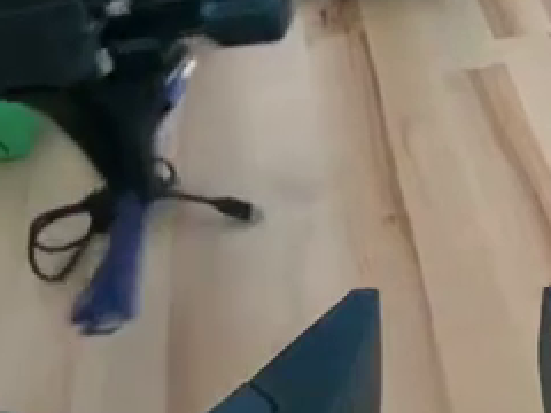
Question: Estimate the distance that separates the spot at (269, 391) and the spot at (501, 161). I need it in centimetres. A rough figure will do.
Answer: 41

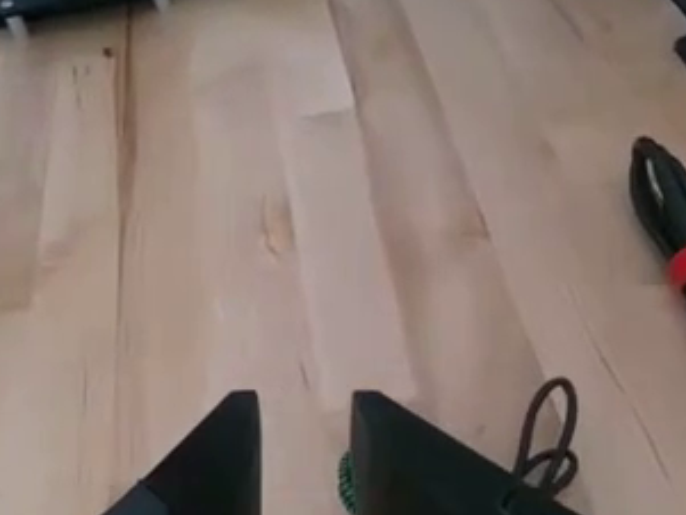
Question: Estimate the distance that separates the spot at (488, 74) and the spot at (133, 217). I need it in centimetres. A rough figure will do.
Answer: 22

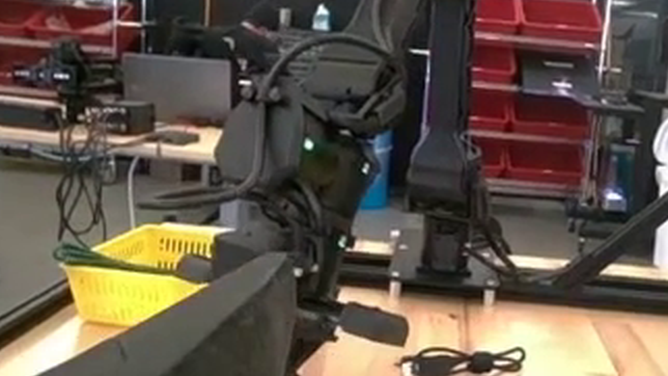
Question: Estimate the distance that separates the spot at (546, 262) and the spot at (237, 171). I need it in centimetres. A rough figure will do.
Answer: 57

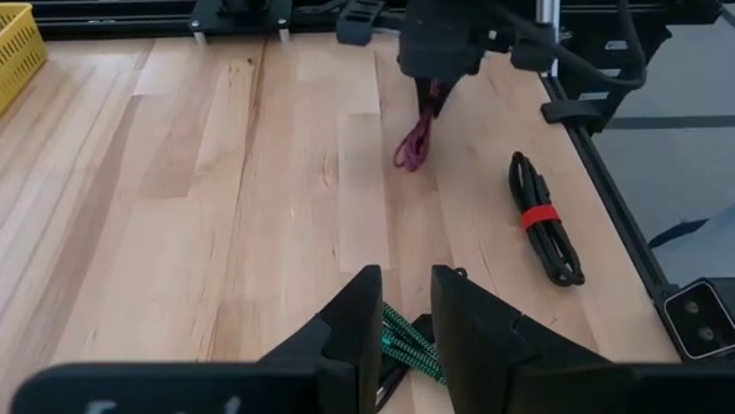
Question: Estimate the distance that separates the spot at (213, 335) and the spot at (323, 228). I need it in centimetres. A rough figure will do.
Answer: 12

